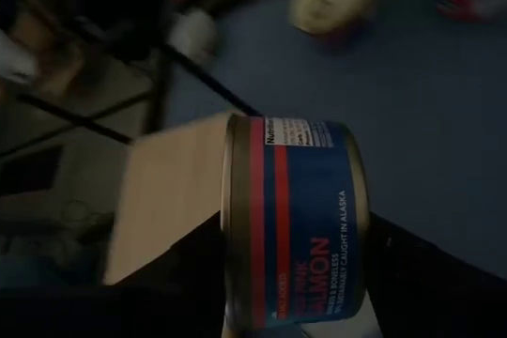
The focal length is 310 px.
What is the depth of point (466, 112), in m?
0.237
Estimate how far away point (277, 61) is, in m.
0.370
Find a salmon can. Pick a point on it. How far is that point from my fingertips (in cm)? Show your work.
Where the fingertips would meet: pixel (301, 225), depth ≈ 11.0 cm
Salmon can: pixel (295, 211), depth ≈ 8.7 cm
Ahead = object depth - fingertip depth = 8.7 - 11.0 = -2.3 cm
Right of the fingertips ≈ -0.4 cm
Down from the fingertips ≈ -0.8 cm
Distance = √(ahead² + right² + down²) = √((-2.3)² + (-0.4)² + (-0.8)²) = 2.5 cm
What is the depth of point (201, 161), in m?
0.332
